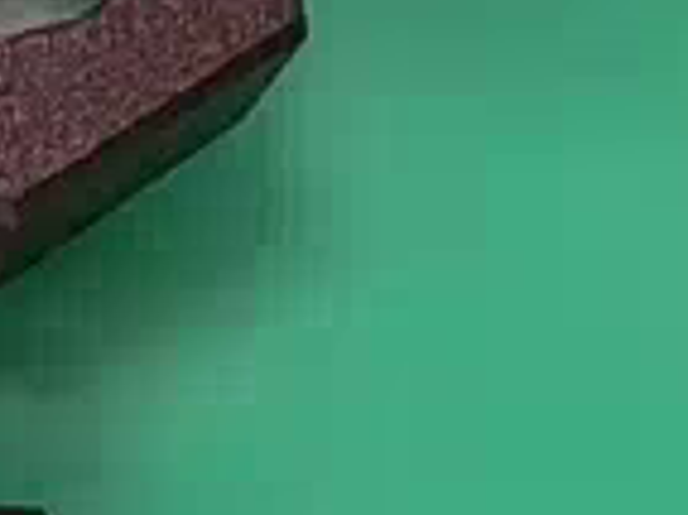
Q: How far away does the surface at (x=2, y=141) sit from the point where this was shot? Report lengths in inches.
A: In this image, the depth of the surface at (x=2, y=141) is roughly 5.6 in.
Q: Find the depth of the surface at (x=497, y=151). Report lengths in inches.
A: Relative to the camera, the surface at (x=497, y=151) sits at a depth of 8.5 in.
Q: So which is further, the surface at (x=560, y=315) or the nut at (x=146, y=79)?
A: When the surface at (x=560, y=315) and the nut at (x=146, y=79) are compared by camera distance, the farther is the surface at (x=560, y=315).
Q: Estimate depth: the surface at (x=242, y=392). Report lengths in inches.
A: Relative to the camera, the surface at (x=242, y=392) sits at a depth of 7.5 in.
Q: What's the depth of the surface at (x=156, y=175) in this frame? Report lengths in inches.
A: The distance from the camera to the surface at (x=156, y=175) is 7.2 in.
Q: How much is the distance from the surface at (x=156, y=175) to the nut at (x=146, y=79)? Report lengths in inches.
A: The distance from the surface at (x=156, y=175) to the nut at (x=146, y=79) is 1.4 in.
Q: What's farther from the viewpoint: the surface at (x=165, y=344) or the surface at (x=675, y=223)?
A: Comparing how far the surface at (x=165, y=344) and the surface at (x=675, y=223) are from the camera, the farther is the surface at (x=675, y=223).
